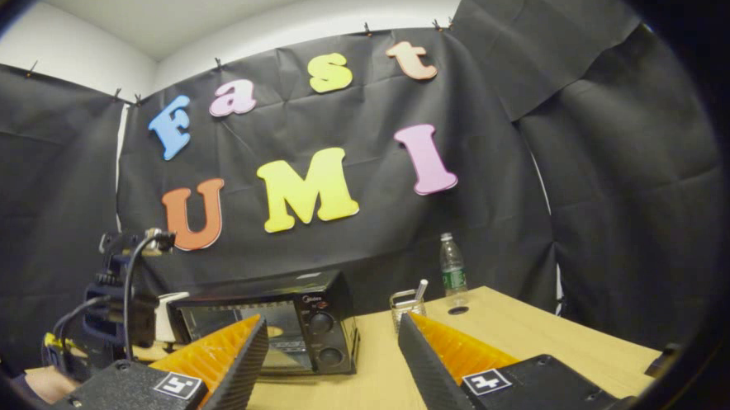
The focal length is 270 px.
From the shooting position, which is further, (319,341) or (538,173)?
(538,173)

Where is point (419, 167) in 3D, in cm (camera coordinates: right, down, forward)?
(20.3, -15.9, 96.0)

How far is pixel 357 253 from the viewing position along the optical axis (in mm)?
901

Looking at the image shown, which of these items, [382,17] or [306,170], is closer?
[306,170]

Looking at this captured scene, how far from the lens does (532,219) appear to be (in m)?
0.864

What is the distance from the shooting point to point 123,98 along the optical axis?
0.957 meters

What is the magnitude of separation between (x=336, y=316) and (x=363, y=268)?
1.681ft

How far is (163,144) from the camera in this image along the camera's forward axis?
38.95 inches

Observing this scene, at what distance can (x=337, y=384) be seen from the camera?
13.63 inches

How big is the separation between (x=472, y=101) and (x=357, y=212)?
74.9cm

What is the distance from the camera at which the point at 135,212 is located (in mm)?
888

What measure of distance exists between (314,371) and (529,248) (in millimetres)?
866

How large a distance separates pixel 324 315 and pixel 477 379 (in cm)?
34.5

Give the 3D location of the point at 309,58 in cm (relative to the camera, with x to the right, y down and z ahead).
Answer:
(-24.3, -81.3, 109.0)

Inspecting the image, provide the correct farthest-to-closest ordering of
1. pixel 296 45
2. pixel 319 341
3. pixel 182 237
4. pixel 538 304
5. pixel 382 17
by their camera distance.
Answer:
pixel 382 17 → pixel 296 45 → pixel 182 237 → pixel 538 304 → pixel 319 341

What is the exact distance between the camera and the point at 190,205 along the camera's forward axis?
939mm

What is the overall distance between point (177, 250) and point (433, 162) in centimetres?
111.7

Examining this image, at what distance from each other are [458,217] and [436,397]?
2.955ft

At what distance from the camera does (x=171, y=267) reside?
87.8 cm

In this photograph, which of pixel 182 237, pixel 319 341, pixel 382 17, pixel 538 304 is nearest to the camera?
pixel 319 341

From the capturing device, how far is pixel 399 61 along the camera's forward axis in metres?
1.077

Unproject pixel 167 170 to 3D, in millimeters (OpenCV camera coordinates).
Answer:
(-908, -197, 972)
